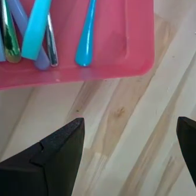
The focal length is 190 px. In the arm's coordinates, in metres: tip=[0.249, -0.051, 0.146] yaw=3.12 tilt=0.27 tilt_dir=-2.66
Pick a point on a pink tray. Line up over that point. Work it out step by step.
Pink tray: pixel (117, 54)
Spot straight below the gripper: (94, 80)
Gap right in the picture ≈ 0.033 m
Gap up in the picture ≈ 0.035 m
Picture right, in the arm's axes = (cos(yaw), sin(yaw)) = (cos(3.12), sin(3.12)) = (-1.000, 0.022)
Picture up, in the arm's axes = (-sin(yaw), cos(yaw)) = (-0.022, -1.000)
Move = gap right · picture right + gap up · picture up = 0.033 · (-1.000, 0.022) + 0.035 · (-0.022, -1.000) = (-0.034, -0.034) m
New position = tip + move = (0.249, -0.051) + (-0.034, -0.034) = (0.215, -0.085) m
Length of the move = √((-0.034)² + (-0.034)²) = 0.048 m
Lined up already (within 0.02 m)? 0.048 ≥ 0.02, so no
